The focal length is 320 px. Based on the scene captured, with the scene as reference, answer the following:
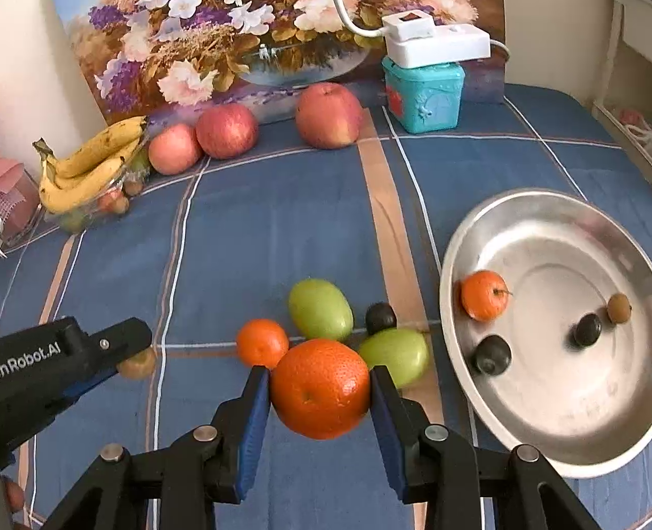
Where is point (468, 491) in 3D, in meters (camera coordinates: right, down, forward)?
(0.032, 0.048, 0.050)

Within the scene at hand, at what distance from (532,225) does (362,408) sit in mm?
239

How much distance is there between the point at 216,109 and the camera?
345mm

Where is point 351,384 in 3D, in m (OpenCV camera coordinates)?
(0.009, 0.042, 0.104)

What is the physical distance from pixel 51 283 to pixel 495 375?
0.532 meters

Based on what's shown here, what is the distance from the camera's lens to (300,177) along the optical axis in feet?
1.060

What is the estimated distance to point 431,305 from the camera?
22.7 centimetres

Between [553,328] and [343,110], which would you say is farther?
[343,110]

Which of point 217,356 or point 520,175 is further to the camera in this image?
point 520,175

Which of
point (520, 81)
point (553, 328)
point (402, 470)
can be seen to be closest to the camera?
point (402, 470)

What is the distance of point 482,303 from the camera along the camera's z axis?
7.68 inches

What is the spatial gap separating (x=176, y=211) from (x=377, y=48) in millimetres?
324

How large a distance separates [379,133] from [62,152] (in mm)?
598

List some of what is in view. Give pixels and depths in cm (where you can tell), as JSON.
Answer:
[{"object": "flower painting", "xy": [266, 18]}, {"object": "steel plate", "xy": [573, 433]}, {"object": "small brown fruit", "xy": [619, 308]}, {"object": "teal box", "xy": [423, 95], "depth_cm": 30.0}, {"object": "dark plum", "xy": [381, 317], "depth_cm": 20.8}]

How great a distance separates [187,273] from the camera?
0.282 meters

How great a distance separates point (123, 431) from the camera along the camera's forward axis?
0.664ft

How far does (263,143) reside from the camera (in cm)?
38.1

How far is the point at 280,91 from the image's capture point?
1.236 feet
